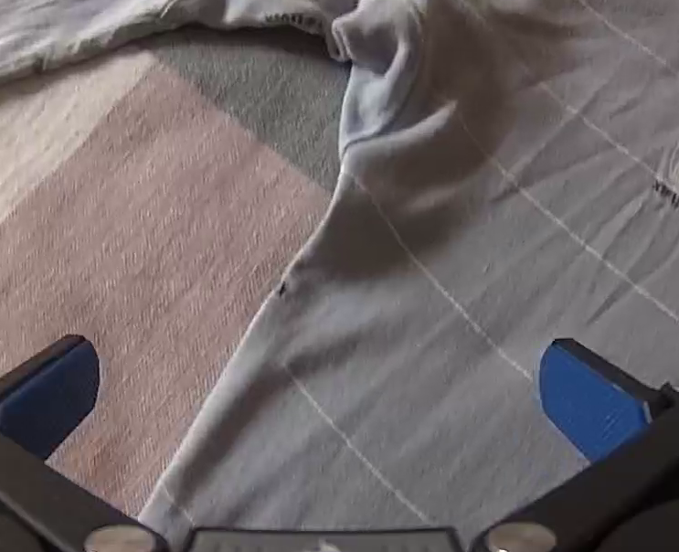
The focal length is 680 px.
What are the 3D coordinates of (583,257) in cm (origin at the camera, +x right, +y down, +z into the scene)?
(7.9, -0.5, 21.0)

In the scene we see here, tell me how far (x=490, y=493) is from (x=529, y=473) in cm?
1.3

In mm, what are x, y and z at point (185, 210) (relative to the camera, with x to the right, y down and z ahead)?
(-50, -21, 217)

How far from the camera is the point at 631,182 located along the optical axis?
217mm

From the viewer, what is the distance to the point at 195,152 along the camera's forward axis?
0.223 m

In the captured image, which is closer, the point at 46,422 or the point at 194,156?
the point at 46,422

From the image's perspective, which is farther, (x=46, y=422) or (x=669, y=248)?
(x=669, y=248)

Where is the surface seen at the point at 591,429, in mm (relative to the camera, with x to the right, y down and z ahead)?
(48, 30, 121)

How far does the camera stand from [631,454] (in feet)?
0.261

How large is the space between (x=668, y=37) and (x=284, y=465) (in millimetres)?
209

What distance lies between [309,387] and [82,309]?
0.077 m

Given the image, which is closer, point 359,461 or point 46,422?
point 46,422

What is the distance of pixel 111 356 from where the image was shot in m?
0.204

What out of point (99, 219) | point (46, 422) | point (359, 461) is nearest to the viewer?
point (46, 422)

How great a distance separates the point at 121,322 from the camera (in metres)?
0.207

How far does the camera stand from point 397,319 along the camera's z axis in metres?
0.205

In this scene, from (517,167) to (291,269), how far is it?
0.081 metres

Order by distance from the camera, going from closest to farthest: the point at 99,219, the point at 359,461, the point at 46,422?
the point at 46,422
the point at 359,461
the point at 99,219

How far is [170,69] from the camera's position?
229 mm

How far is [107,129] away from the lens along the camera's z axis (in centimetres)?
22.5

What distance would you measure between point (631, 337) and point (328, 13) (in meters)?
0.148

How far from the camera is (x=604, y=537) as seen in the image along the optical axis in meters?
0.066
